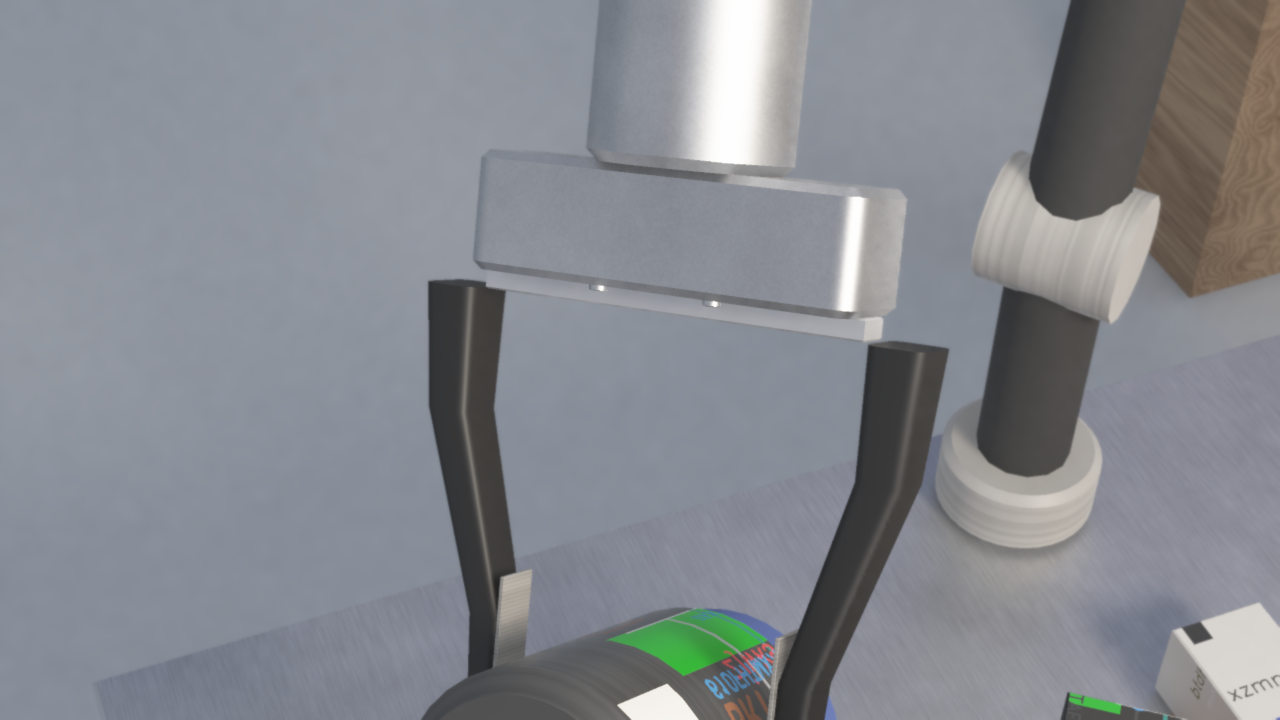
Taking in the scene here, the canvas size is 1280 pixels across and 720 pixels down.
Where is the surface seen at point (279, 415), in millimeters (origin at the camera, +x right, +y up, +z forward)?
(-359, -55, 2039)

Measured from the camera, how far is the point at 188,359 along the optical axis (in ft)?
6.877

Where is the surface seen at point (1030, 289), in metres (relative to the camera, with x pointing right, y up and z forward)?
(0.163, 0.029, 0.854)

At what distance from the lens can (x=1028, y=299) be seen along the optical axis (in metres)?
0.864

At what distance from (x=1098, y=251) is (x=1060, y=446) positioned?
12.6cm

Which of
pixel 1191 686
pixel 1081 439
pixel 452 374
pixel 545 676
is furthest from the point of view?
pixel 1081 439

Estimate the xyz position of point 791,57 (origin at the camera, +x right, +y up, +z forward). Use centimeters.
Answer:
(3.9, 7.8, 52.8)

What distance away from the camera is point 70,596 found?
186.6 centimetres

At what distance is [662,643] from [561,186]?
0.127 m

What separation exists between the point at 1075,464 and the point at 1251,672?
0.134 metres

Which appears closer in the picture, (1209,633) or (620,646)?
(620,646)

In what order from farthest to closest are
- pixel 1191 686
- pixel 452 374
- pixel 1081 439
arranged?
pixel 1081 439 → pixel 1191 686 → pixel 452 374

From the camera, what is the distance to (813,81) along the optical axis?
246.6 cm

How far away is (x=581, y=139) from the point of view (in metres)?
2.376

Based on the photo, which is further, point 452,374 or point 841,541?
point 452,374

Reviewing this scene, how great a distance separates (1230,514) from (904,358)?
505 mm

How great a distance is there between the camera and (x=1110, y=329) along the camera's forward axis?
7.057 feet

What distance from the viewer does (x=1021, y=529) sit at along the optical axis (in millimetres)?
932

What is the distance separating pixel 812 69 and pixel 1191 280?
1.829ft

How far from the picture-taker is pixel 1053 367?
883 millimetres

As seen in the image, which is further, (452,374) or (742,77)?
(452,374)

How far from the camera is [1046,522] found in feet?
3.050

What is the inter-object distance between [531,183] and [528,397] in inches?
59.76
